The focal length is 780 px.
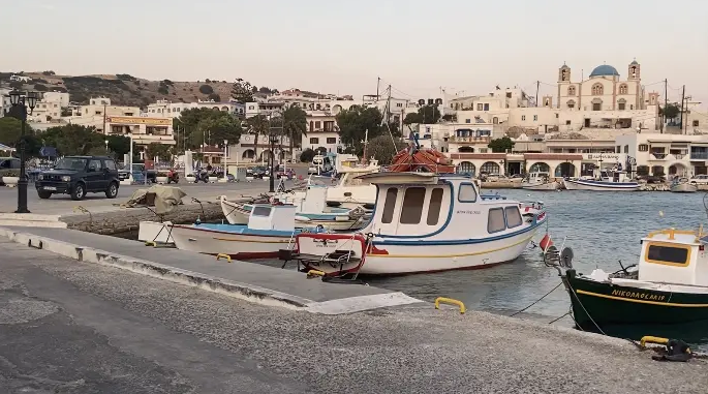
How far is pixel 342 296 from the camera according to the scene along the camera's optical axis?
38.0 ft

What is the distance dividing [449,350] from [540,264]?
19110mm

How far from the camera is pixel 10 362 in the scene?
7.76 metres

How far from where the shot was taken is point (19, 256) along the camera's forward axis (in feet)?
51.6

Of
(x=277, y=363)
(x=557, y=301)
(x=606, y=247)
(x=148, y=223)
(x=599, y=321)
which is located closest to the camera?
(x=277, y=363)

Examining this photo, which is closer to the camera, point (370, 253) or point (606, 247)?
point (370, 253)

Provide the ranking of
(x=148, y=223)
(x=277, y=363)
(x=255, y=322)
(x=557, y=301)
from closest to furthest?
1. (x=277, y=363)
2. (x=255, y=322)
3. (x=557, y=301)
4. (x=148, y=223)

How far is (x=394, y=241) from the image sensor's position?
2132cm

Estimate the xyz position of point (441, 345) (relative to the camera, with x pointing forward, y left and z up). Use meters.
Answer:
(8.95, -1.01, -1.71)

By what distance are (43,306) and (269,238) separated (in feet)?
45.2

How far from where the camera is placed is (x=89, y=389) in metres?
6.97

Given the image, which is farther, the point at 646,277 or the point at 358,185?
the point at 358,185

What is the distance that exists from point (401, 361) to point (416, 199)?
590 inches

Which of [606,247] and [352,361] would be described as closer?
[352,361]

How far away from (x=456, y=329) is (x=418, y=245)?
1197 cm

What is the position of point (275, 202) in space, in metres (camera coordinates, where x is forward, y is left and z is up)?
(33.29, 3.36, -0.22)

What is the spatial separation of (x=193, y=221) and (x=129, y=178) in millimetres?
21949

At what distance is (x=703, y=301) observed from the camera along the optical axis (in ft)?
52.0

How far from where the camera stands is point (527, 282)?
22.9 meters

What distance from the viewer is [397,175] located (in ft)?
72.5

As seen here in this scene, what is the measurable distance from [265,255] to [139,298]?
13016 millimetres

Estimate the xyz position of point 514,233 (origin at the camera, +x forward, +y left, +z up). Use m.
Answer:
(25.46, -5.21, -1.18)

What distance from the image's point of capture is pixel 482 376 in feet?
25.3
